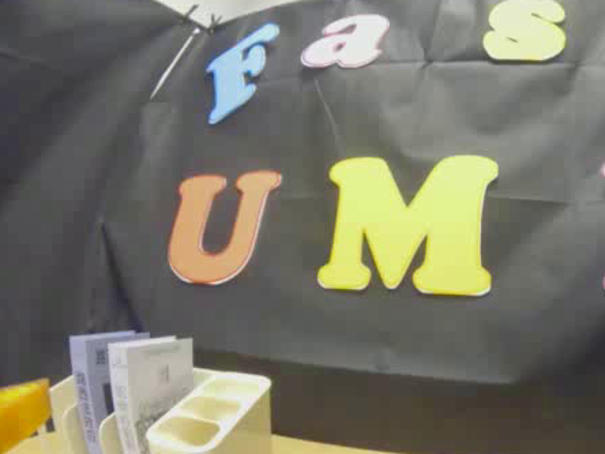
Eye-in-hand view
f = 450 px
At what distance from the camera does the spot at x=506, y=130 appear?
84.5 cm
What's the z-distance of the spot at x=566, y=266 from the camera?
68.3 cm
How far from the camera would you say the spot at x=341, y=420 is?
82.2 cm
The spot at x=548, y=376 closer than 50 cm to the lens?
no
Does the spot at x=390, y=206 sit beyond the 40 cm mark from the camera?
yes
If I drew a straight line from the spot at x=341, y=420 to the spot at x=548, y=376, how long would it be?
42.5 cm
